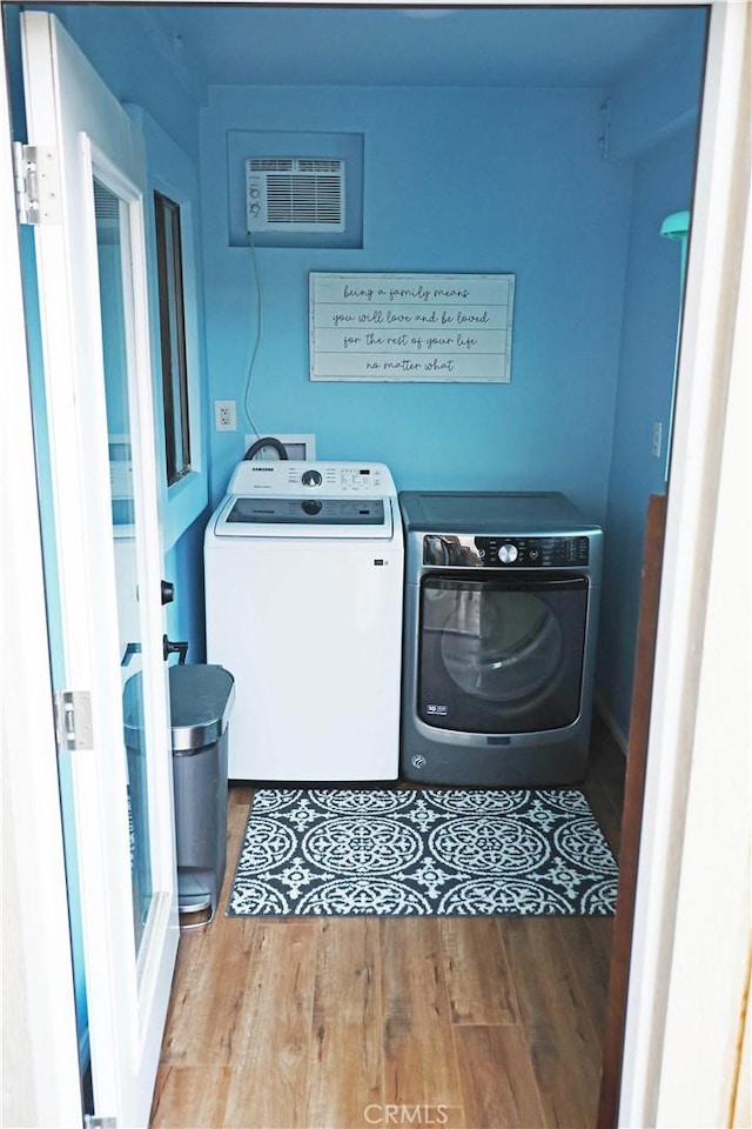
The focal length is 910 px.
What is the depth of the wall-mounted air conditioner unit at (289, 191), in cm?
319.3
